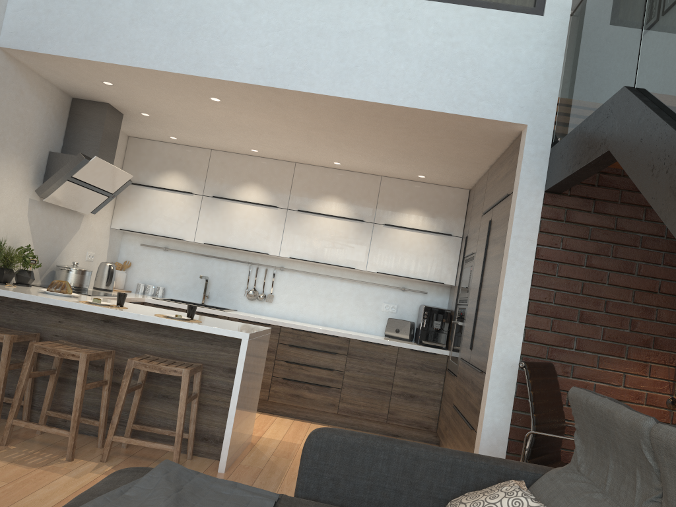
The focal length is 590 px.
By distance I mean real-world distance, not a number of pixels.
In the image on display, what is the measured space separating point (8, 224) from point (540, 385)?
377 centimetres

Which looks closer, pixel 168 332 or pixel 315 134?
pixel 168 332

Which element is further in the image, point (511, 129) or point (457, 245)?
point (457, 245)

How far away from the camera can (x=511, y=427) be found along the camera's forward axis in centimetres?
346

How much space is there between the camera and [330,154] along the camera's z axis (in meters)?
5.21

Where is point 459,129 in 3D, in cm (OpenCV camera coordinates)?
(82, -83, 392)

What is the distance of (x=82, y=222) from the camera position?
17.3ft

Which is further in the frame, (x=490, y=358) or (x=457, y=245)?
(x=457, y=245)

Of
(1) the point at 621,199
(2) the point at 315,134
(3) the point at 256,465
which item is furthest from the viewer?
(2) the point at 315,134

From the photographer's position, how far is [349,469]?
7.27 ft

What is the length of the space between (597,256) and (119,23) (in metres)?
3.35

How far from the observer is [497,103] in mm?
3621

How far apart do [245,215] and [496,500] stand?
428cm

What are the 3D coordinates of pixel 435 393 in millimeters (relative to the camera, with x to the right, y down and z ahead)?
(876, 1257, 5270)

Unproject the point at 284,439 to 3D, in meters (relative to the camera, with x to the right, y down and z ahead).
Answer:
(-0.41, 1.45, 4.54)

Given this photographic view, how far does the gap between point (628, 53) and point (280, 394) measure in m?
3.92

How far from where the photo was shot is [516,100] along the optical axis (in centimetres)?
362

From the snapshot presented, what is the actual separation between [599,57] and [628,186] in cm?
87

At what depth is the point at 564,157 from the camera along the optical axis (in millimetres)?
3253

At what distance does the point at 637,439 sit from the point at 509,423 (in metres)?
1.92

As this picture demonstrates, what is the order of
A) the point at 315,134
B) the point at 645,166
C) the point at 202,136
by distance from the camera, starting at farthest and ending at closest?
the point at 202,136, the point at 315,134, the point at 645,166

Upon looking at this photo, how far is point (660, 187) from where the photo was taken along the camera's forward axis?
2.04m

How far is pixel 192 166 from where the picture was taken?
585 centimetres
